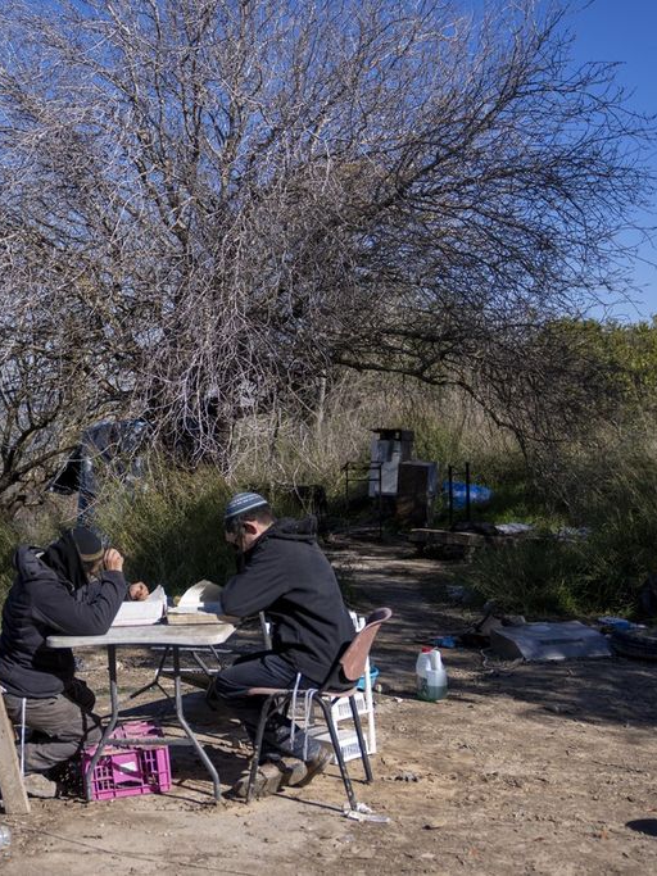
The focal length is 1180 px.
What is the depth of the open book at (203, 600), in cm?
586.7
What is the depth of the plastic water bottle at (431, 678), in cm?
720.3
